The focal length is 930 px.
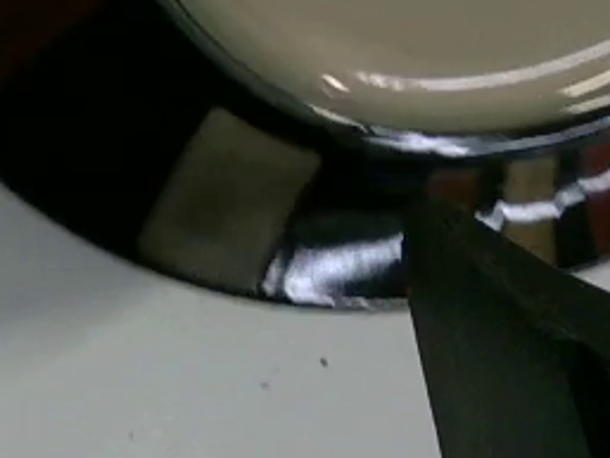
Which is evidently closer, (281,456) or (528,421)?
(528,421)

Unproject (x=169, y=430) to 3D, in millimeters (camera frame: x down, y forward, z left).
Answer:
(48, 231, 33)

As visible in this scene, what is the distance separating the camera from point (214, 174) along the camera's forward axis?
0.146 metres

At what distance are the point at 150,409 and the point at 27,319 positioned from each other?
0.049 m

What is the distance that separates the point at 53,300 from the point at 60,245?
15 mm

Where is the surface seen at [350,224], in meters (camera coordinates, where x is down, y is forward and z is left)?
(-0.001, 0.165, -0.007)

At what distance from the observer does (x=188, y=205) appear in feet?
0.477

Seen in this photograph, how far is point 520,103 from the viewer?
0.172m

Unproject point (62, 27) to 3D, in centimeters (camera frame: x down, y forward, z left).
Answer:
(-2.7, 11.9, 3.2)

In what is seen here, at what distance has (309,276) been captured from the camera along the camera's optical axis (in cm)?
16.5

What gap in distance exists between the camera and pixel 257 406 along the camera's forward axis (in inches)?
9.32

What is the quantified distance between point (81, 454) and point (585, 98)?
13.8cm

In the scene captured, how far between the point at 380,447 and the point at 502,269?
0.563ft

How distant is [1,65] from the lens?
0.116 metres

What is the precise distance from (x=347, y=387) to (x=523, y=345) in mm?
148

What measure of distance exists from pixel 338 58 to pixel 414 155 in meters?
0.026

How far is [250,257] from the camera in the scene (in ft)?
0.517

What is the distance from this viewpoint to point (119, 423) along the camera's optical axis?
0.220m

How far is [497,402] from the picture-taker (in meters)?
0.110
